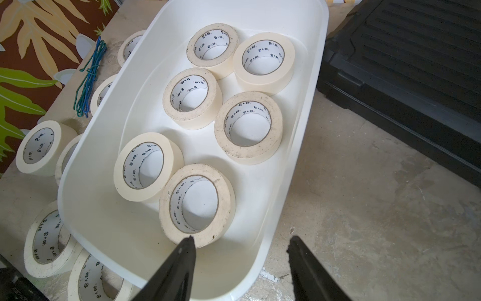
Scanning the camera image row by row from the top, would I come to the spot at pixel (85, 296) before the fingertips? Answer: no
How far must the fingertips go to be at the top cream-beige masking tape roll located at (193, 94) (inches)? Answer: 13.3 in
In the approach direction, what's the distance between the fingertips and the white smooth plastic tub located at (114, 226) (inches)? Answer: 4.8 in
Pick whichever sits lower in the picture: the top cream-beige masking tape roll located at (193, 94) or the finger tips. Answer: the finger tips
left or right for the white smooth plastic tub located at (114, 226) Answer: left
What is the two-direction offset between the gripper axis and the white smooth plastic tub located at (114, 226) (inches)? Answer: left by 7.8 in, down by 5.1 in
